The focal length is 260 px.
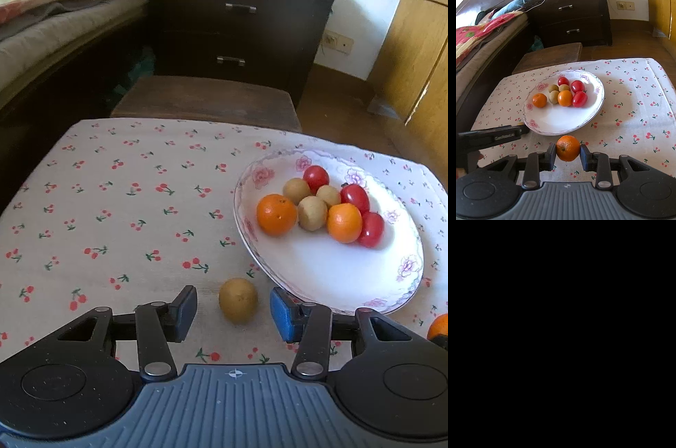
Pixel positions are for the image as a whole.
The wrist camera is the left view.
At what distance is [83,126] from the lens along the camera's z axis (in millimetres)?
303

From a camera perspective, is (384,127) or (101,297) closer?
(101,297)

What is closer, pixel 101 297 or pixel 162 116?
pixel 101 297

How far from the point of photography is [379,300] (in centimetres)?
17.0

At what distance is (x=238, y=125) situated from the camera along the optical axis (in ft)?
1.080

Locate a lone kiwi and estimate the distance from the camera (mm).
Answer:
[238,304], 157 mm

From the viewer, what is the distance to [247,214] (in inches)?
8.15

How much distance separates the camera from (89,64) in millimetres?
376

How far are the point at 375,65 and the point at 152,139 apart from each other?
1.312 meters

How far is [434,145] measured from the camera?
668 millimetres

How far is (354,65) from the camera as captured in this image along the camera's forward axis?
103.1cm

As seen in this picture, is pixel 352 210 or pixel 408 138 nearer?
pixel 352 210

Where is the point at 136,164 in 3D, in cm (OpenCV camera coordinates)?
(-9.4, -6.4, 26.3)

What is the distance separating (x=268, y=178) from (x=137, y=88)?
296mm

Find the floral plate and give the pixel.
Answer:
(391, 296)

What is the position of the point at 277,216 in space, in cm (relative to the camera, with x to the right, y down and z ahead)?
(4.2, -0.6, 19.9)

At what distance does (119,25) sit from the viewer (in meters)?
0.448

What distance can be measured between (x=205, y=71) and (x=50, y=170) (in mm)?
723

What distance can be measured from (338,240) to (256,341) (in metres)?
0.114
